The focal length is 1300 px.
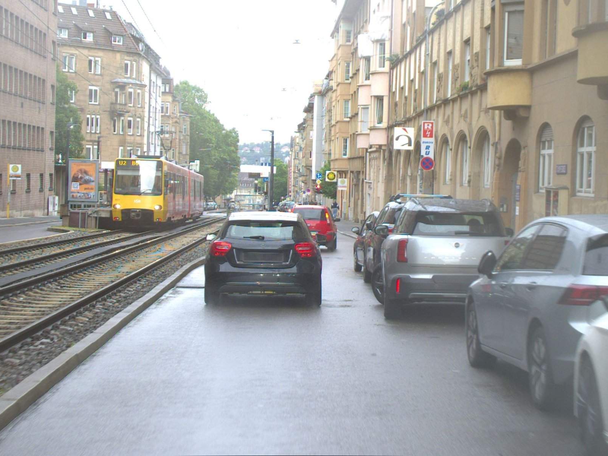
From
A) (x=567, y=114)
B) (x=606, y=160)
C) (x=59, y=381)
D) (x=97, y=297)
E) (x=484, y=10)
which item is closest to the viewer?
(x=59, y=381)

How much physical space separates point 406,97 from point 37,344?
187ft

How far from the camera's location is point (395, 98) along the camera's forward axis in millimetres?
74874

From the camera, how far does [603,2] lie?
80.3 ft

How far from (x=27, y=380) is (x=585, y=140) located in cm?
1986

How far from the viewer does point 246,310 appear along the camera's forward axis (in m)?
18.7

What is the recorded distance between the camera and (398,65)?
74849 millimetres

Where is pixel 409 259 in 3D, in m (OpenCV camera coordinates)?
(1.37, 0.41, 16.98)

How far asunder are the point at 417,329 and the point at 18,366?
251 inches

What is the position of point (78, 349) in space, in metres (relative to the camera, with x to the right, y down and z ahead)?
(-2.23, 1.19, 12.81)

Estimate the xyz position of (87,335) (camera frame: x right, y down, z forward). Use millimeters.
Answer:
(-2435, 1202, 14632)

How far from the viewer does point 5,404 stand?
31.0 ft

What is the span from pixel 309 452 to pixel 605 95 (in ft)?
66.1

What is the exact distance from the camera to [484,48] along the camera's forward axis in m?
43.0

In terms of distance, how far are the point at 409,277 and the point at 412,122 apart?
5094 centimetres

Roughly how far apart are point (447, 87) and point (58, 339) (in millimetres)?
41175

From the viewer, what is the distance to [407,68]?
233 feet

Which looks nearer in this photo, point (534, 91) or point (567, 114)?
point (567, 114)

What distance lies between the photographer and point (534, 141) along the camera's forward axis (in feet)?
111

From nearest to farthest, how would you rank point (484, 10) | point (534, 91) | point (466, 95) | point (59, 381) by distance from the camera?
point (59, 381) → point (534, 91) → point (484, 10) → point (466, 95)

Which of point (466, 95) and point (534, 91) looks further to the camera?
point (466, 95)

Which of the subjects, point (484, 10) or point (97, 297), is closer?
point (97, 297)

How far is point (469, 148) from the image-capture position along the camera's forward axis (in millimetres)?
45984
